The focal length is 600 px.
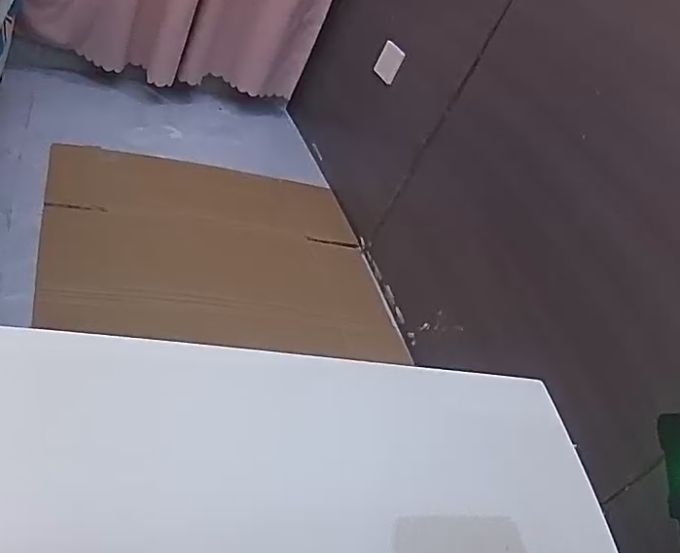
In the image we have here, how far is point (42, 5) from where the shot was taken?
1.341m

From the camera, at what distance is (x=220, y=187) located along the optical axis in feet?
4.401

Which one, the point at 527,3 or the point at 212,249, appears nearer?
the point at 527,3

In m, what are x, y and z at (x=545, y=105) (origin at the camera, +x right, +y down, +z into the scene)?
(0.351, -0.298, 0.945)

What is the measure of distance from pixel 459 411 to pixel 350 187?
3.666ft

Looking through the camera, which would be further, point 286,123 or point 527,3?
point 286,123

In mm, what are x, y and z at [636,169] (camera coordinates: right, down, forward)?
(427, -172, 777)

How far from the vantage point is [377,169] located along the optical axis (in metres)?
1.360

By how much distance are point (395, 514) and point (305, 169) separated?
135.7 cm

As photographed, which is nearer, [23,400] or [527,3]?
[23,400]

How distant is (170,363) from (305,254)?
0.968 m

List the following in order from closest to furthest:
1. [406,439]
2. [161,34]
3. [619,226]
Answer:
[406,439] < [619,226] < [161,34]

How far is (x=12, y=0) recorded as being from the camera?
0.931m

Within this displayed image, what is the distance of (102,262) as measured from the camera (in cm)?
99.2

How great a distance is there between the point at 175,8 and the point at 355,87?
49.3cm

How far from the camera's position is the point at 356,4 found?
152.4cm

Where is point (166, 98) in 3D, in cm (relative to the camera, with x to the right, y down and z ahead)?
(-45.6, -51.8, 159.7)

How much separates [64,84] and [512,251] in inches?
47.82

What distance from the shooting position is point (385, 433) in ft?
1.103

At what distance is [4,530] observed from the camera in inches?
7.70

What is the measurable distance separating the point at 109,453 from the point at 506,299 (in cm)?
82.3

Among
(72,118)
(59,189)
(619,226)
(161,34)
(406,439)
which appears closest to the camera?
(406,439)

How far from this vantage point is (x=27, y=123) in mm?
1252
